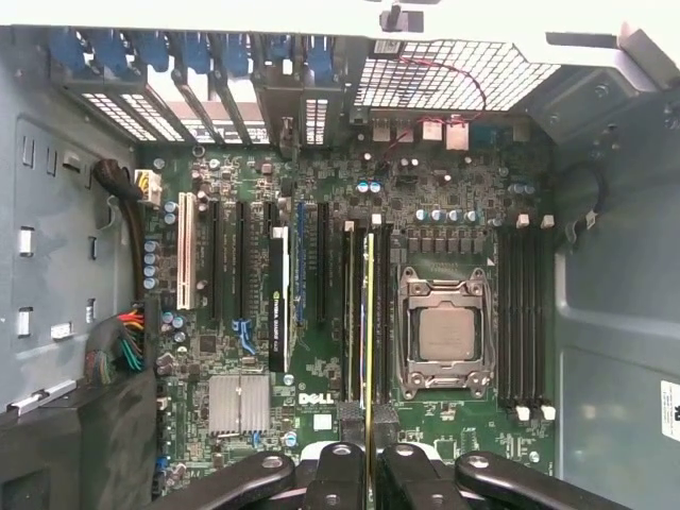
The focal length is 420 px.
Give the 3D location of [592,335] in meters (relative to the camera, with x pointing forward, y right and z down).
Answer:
(0.295, 0.180, 0.052)

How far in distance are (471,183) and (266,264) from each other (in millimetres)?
175

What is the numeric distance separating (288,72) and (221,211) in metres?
0.13

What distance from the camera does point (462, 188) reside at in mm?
337

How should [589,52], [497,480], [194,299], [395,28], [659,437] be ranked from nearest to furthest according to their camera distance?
1. [497,480]
2. [395,28]
3. [589,52]
4. [659,437]
5. [194,299]

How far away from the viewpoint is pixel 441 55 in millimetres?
221

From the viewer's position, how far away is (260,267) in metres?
0.32

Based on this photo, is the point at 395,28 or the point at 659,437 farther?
the point at 659,437

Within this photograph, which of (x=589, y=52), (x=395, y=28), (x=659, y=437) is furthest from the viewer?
(x=659, y=437)

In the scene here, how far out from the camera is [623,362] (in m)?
0.27

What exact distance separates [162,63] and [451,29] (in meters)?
0.14

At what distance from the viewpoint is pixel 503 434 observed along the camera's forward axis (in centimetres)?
33.3

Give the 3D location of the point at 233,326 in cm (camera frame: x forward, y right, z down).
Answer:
(30.9, -7.7, 4.8)

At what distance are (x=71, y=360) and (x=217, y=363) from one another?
105 mm

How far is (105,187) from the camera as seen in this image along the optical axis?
0.851ft

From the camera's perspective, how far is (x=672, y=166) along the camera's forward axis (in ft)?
0.76

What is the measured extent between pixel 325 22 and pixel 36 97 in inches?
5.75

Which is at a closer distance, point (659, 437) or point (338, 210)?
point (659, 437)

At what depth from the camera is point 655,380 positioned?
241mm

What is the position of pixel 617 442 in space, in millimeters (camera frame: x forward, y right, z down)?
(270, 182, 118)

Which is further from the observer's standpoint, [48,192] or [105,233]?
[105,233]

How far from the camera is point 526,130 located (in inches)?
12.48

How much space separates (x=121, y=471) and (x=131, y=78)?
21.8cm
